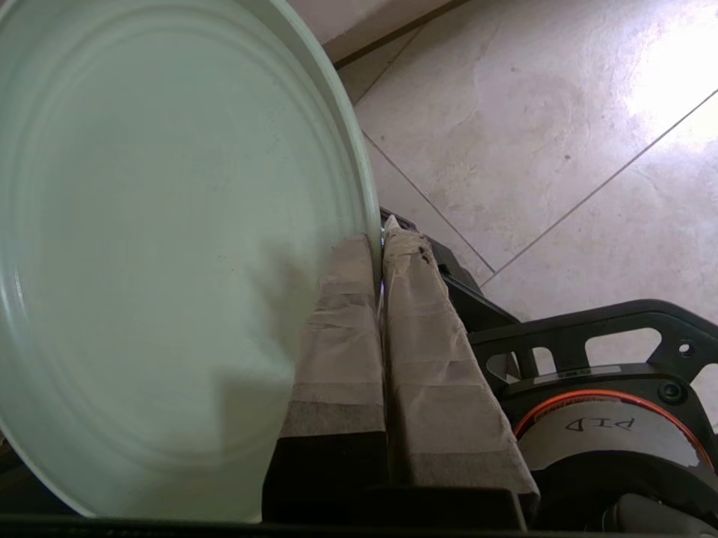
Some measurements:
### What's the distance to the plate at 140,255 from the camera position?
21.0 centimetres

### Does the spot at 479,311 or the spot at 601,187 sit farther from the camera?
the spot at 601,187

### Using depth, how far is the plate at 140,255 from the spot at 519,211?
57.4 centimetres

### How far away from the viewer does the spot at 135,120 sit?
19.3 centimetres

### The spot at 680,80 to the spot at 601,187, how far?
14.9 centimetres

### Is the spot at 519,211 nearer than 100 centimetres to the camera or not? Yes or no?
yes

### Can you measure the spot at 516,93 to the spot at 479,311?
32.6 centimetres

